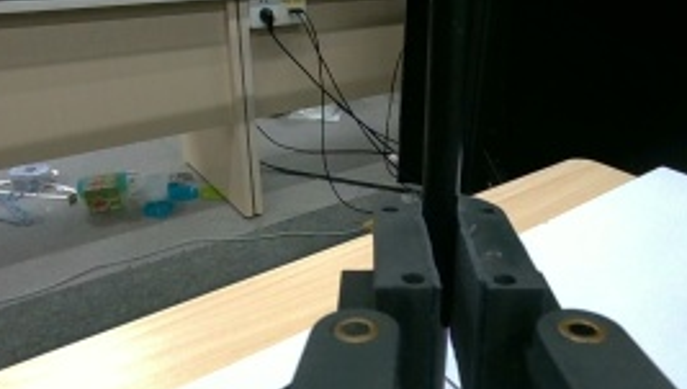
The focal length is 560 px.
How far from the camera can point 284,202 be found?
1889 millimetres

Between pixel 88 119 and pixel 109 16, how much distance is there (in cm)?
25.7

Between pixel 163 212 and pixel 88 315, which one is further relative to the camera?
pixel 163 212

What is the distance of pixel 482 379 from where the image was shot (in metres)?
0.081

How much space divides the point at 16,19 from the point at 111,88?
0.789 ft

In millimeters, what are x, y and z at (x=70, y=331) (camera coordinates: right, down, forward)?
(-640, 322, 1362)

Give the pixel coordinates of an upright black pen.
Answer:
(441,127)

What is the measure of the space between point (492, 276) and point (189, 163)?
2.060 meters

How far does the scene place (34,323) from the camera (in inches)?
54.88

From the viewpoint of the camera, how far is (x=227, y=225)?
5.847 feet

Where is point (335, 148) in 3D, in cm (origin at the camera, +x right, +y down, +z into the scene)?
(-2.6, -18.5, 226.4)

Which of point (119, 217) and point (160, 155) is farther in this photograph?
point (160, 155)

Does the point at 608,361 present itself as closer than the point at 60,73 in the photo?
Yes

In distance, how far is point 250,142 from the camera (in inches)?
65.87

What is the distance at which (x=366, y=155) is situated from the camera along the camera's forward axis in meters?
2.210

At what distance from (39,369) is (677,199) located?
1.698ft

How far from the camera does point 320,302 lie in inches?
15.74

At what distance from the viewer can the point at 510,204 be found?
524mm
